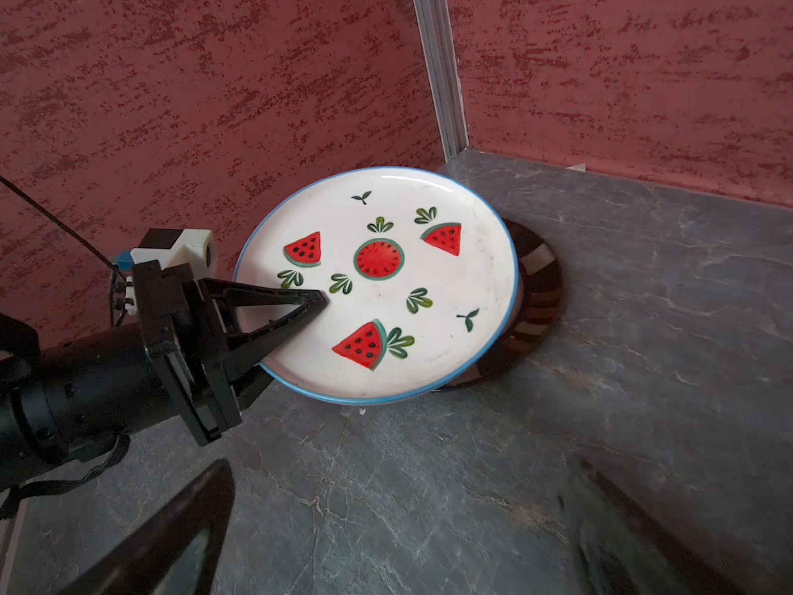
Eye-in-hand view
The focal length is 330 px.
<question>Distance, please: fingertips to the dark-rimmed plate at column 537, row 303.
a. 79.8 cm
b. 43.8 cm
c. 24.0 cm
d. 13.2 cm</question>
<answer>c</answer>
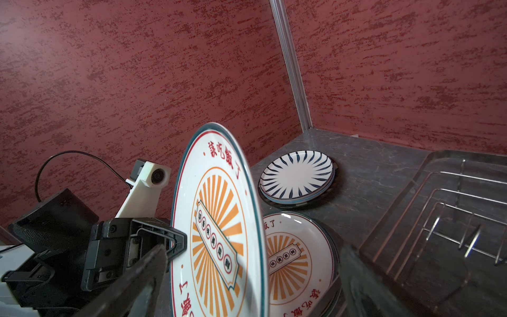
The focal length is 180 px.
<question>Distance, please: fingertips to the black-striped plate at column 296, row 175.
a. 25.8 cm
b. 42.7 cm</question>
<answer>b</answer>
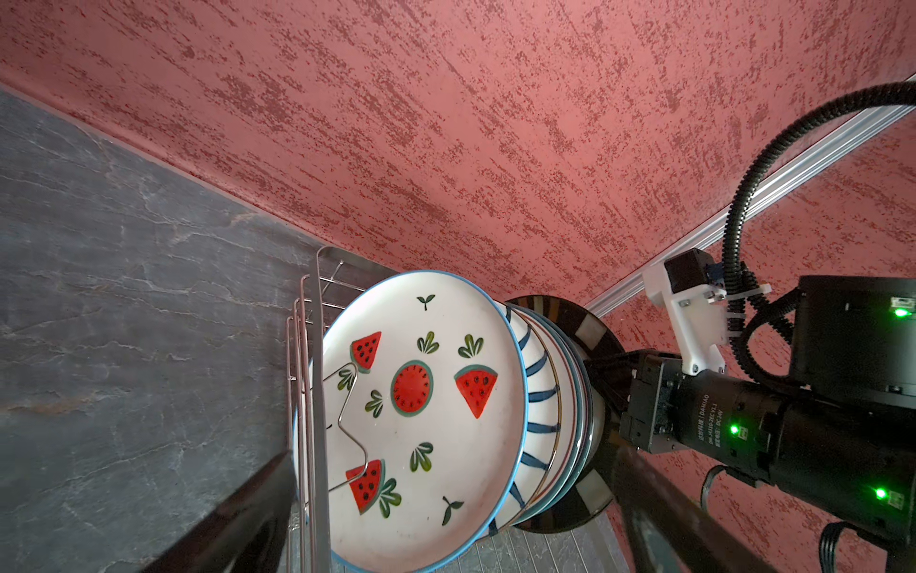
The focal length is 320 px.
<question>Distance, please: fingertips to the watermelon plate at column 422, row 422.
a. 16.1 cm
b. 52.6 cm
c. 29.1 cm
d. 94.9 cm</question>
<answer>a</answer>
